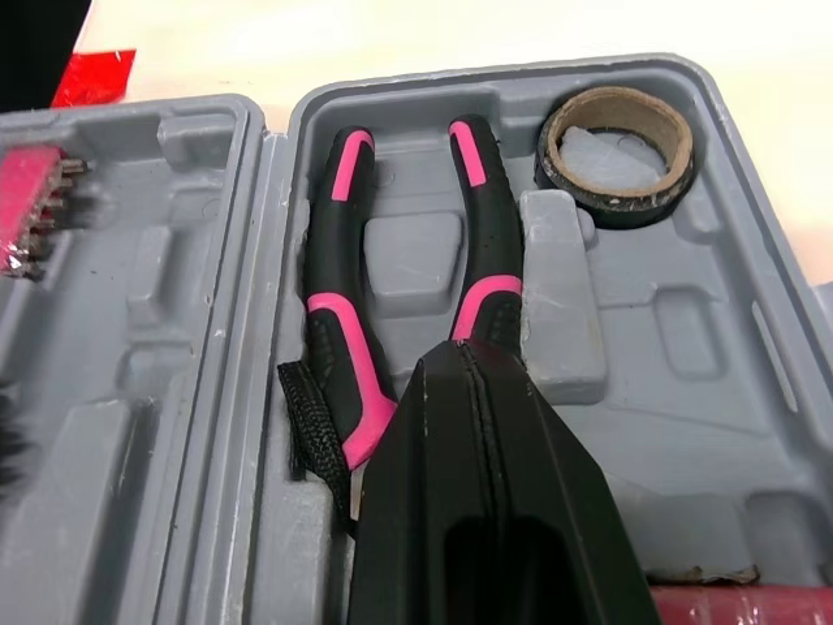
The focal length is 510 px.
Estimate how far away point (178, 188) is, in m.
0.151
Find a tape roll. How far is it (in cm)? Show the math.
Pixel: (620, 110)
Opposite edges: (556, 112), (678, 196)
Span in pixels = √((678 − 556)² + (196 − 112)²) = 148 px
Physical span ≈ 3.9 cm
Depth = focal length × physical span ÷ span in pixels = 510 × 3.9 ÷ 148 = 13.4 cm
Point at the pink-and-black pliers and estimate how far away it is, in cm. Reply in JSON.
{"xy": [348, 371], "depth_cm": 10.6}
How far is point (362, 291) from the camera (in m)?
0.124
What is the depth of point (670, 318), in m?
0.116
